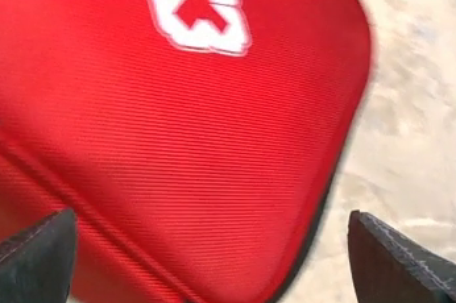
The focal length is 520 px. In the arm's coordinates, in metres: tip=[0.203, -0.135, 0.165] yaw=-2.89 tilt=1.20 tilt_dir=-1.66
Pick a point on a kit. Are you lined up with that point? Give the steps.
Kit: pixel (73, 12)
Where the gripper would land if lowered vertically: (102, 228)
Gap right in the image ≈ -0.019 m
Gap up in the image ≈ 0.081 m
Image right, in the arm's axes = (cos(yaw), sin(yaw)) = (cos(-2.89), sin(-2.89)) = (-0.969, -0.249)
Image up, in the arm's axes = (-sin(yaw), cos(yaw)) = (0.249, -0.969)
Move = gap right × image right + gap up × image up = -0.019 × (-0.969, -0.249) + 0.081 × (0.249, -0.969) = (0.039, -0.074) m
Target = tip + move = (0.203, -0.135) + (0.039, -0.074) = (0.242, -0.209) m
Length of the move = √(0.039² + (-0.074)²) = 0.084 m
Lined up (within 0.02 m)? 0.084 ≥ 0.02, so no
